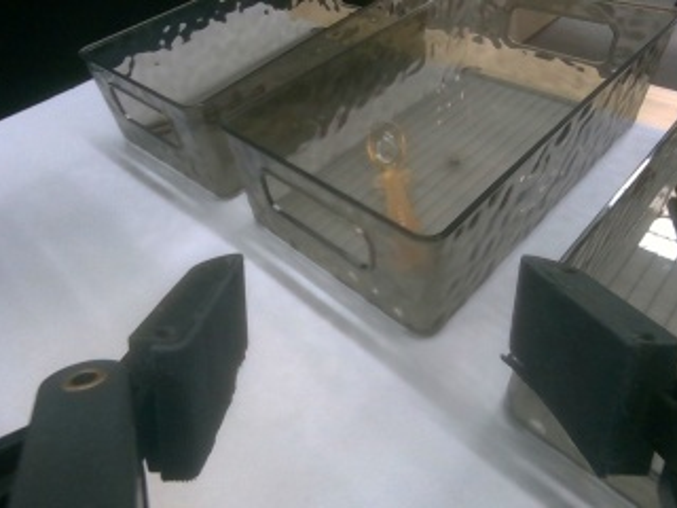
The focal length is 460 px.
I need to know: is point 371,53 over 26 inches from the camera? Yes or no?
no
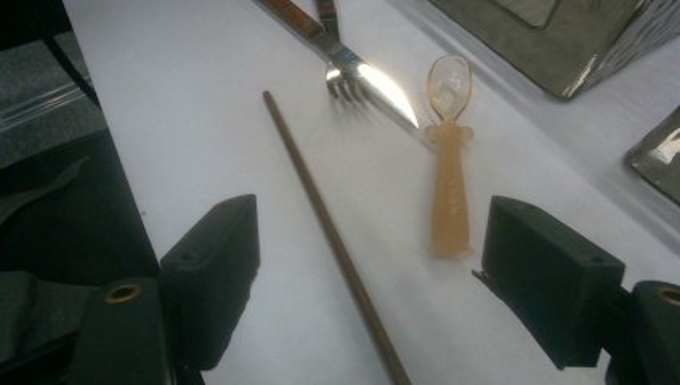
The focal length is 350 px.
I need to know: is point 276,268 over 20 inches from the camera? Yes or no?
no
